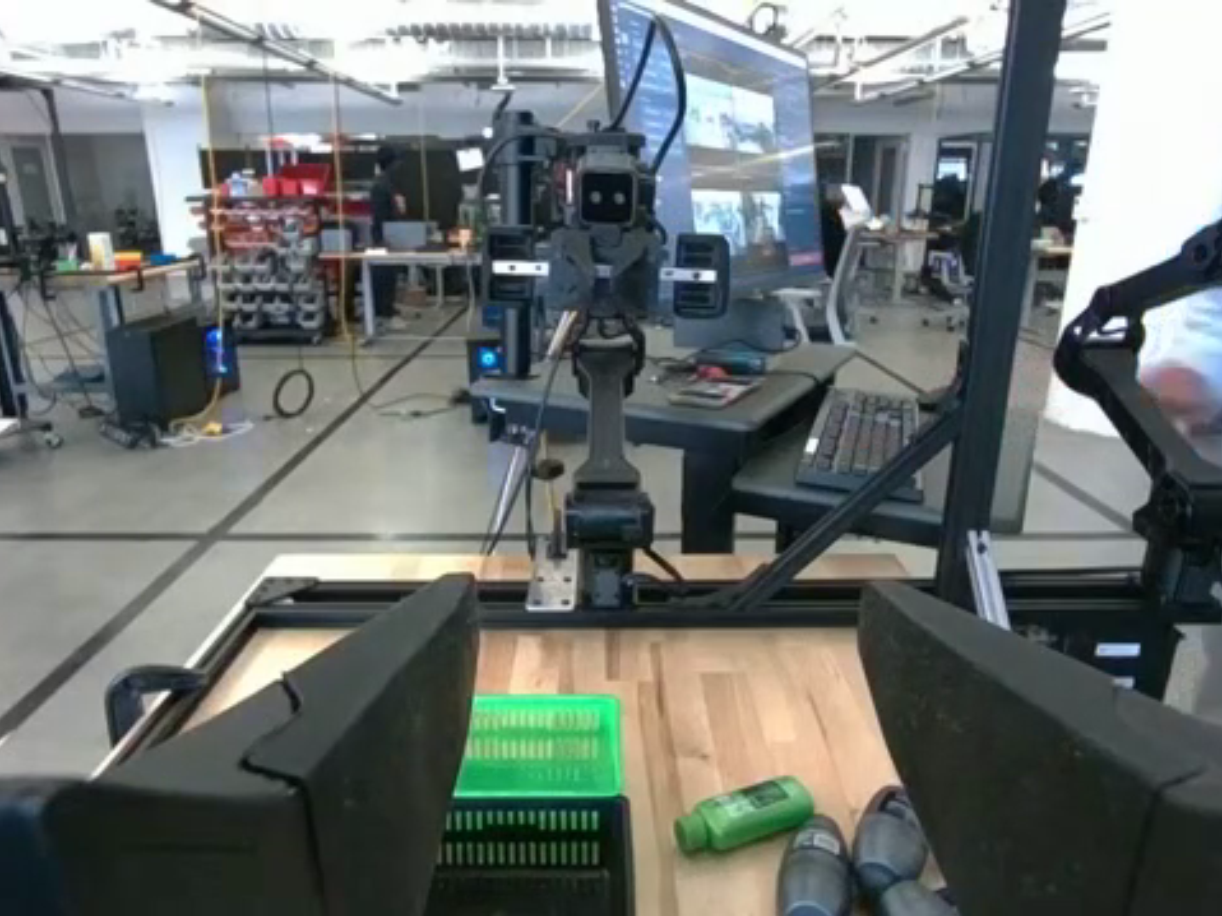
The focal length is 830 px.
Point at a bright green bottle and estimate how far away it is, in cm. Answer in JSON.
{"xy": [761, 807], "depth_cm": 55.2}
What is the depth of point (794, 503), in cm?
101.3
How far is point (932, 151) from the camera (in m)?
4.66
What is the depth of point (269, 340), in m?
5.12
